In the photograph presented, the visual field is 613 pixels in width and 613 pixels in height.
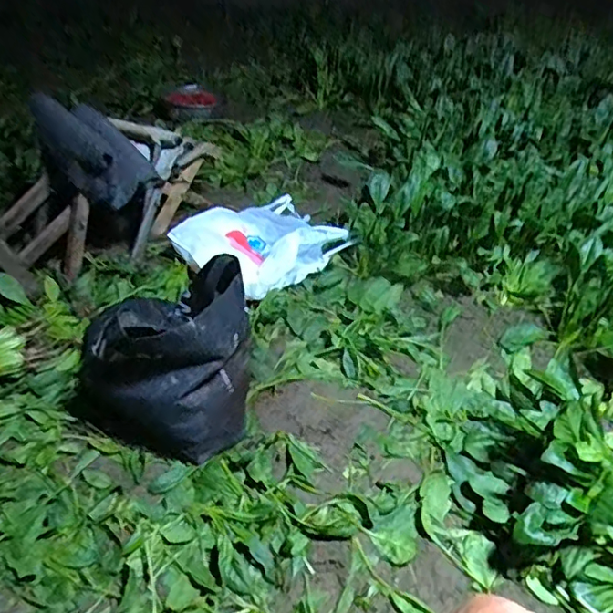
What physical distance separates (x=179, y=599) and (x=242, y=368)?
1.085 feet

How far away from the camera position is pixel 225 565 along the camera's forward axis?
0.76 m

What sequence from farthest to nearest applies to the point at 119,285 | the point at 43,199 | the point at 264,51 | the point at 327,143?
the point at 264,51 > the point at 327,143 > the point at 43,199 > the point at 119,285

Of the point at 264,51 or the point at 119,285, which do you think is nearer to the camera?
the point at 119,285

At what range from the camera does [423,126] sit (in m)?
1.44

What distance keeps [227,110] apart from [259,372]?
1333mm

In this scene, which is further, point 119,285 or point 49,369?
point 119,285

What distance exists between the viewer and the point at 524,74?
69.29 inches

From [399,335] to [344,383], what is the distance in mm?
145

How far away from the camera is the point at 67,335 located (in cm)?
102.7

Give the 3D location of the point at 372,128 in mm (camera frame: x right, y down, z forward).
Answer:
(212, -573, 1855)

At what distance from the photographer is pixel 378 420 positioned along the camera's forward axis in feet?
3.24

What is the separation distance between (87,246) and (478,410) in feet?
2.69

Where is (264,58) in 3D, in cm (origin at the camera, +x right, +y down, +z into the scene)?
(-16.9, -100.6, 234.7)

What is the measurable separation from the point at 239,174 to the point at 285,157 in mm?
153

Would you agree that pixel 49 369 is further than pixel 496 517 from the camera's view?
Yes

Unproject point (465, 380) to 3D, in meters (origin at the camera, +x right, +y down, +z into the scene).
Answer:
(0.286, 0.134, 1.038)

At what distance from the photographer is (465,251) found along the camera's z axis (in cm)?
126.7

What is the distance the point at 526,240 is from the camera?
123.4cm

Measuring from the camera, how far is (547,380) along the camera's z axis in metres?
0.84

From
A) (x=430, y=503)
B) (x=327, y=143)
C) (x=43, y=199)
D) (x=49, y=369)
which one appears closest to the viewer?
(x=430, y=503)

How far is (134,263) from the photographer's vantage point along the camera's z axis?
1189mm

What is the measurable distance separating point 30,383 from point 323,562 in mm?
573
